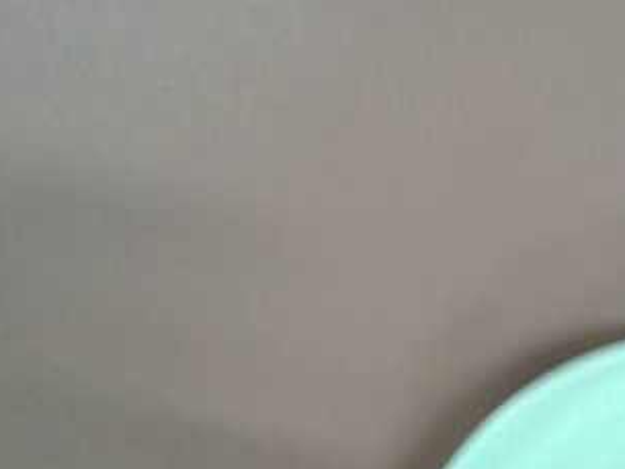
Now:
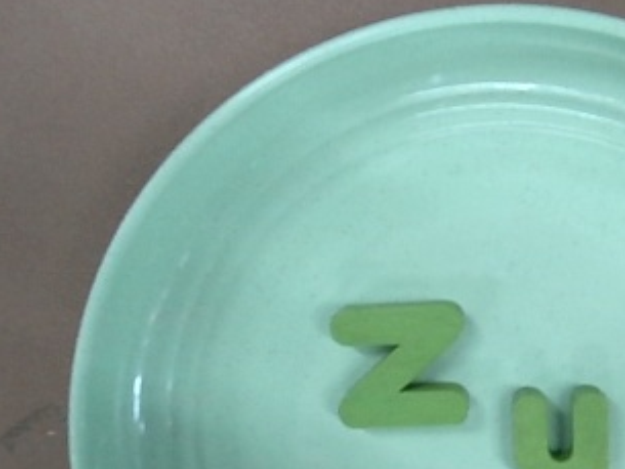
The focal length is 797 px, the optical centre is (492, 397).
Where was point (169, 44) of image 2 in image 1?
[408, 371]
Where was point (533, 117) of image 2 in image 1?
out of view
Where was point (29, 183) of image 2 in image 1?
out of view
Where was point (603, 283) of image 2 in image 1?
out of view
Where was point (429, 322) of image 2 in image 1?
out of view
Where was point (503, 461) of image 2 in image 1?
out of view
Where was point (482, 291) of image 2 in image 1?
out of view
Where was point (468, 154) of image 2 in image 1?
out of view
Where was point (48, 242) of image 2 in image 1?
out of view
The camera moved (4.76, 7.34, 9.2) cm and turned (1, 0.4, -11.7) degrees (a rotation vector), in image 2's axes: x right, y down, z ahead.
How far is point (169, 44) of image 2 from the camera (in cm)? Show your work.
Match in image 1: (408, 371)
Lens distortion: small
With the camera's turn undone = (408, 371) rotated by (-1, -0.4, 11.7) degrees = (408, 368)
Disparity in y = 368 - 44 = 324 px
Pixels from centre = 368 - 397 = -29 px
Depth = (focal length * move down - pixels from centre * move ahead) / disparity = (797 * 7.34 - (-29) * 9.2) / 324 = (5849.98 - (-266.8)) / 324 = 6116.78 / 324 = 18.9 cm
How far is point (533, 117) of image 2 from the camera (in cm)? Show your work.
Match in image 1: out of view, so can't triangulate
Depth ~ 17.9 cm
